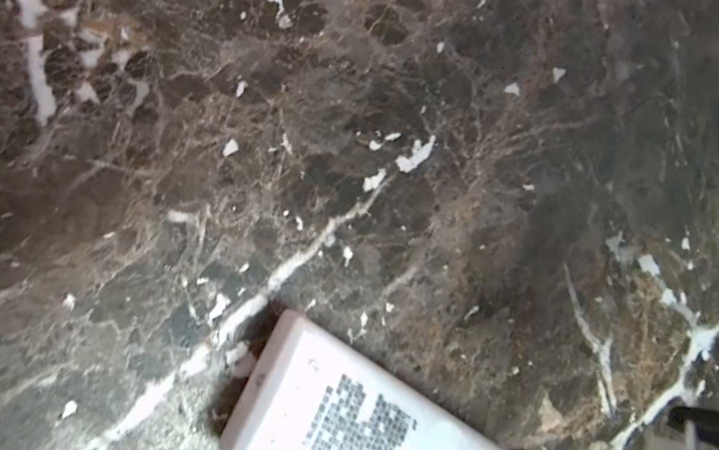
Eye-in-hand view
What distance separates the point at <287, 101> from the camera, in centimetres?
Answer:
Approximately 20.2 centimetres.
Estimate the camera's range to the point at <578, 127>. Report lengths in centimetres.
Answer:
Maybe 28.7 centimetres.
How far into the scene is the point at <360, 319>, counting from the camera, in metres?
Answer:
It's roughly 0.226 metres from the lens.
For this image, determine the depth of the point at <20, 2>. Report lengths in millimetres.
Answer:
It's roughly 148 millimetres from the lens.
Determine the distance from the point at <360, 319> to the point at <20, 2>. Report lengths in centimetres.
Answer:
I'd say 15.9 centimetres.
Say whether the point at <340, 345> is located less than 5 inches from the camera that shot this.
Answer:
no
